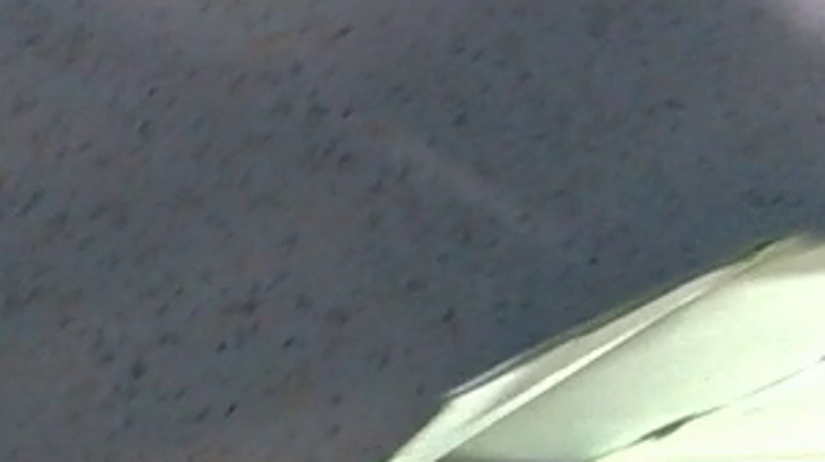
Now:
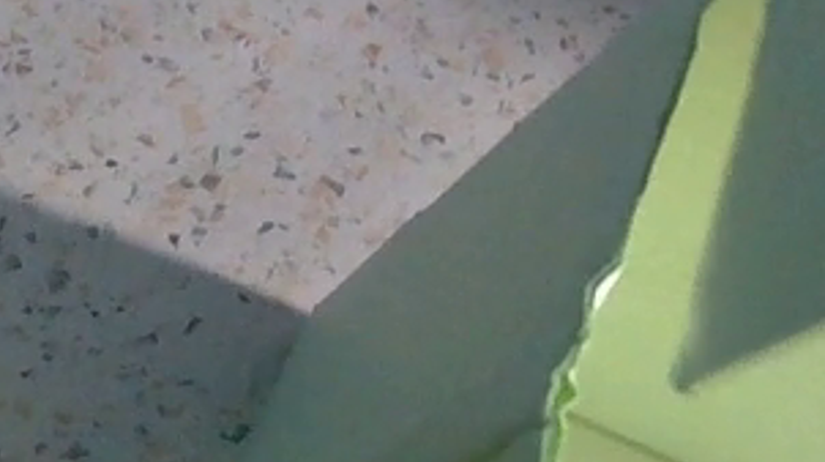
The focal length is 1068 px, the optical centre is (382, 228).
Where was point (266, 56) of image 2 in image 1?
[296, 220]
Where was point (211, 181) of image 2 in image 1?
[251, 308]
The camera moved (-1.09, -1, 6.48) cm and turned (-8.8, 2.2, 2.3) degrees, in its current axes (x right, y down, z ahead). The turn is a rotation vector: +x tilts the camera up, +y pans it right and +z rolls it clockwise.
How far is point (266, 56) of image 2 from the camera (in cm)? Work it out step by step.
Match in image 1: (296, 220)
Lens distortion: small
With the camera's turn undone = (296, 220) rotated by (8.8, -2.2, -2.3) degrees = (250, 59)
Parallax in x = 250 - 266 = -16 px
Pixels from centre = 250 - 382 = -132 px
Depth = (focal length · move right - pixels from centre · move ahead) / parallax = (1068 · (-1.09) - (-132) · 6.48) / (-16) = (-1164.12 - (-855.36)) / (-16) = -308.76 / (-16) = 19.3 cm
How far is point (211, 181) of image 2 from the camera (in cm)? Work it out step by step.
Match in image 1: (251, 308)
Lens distortion: small
With the camera's turn undone = (251, 308) rotated by (8.8, -2.2, -2.3) degrees = (209, 150)
Parallax in y = 150 - 181 = -31 px
Pixels from centre = 150 - 228 = -78 px
Depth = (focal length · move down - pixels from centre · move ahead) / parallax = (1068 · (-1) - (-78) · 6.48) / (-31) = (-1068 - (-505.44)) / (-31) = -562.56 / (-31) = 18.1 cm
